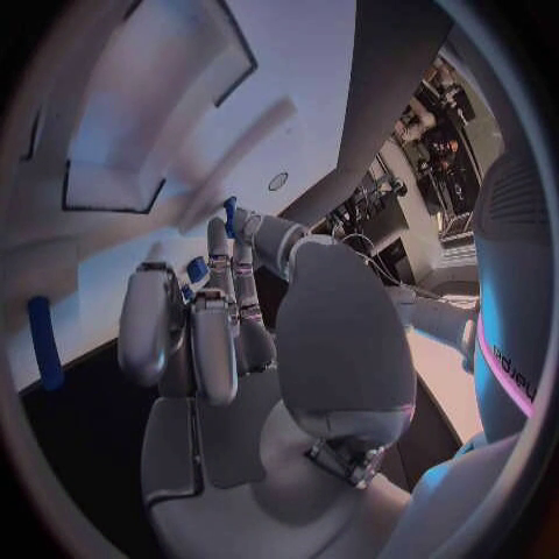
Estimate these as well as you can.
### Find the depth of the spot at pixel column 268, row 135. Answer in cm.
9.0

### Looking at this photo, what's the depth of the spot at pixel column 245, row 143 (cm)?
8.3

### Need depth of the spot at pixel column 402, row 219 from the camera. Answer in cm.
119.6

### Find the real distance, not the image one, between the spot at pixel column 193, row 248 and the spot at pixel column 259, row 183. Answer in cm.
8.7

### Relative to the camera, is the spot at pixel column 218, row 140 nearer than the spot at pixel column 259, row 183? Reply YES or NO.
YES.

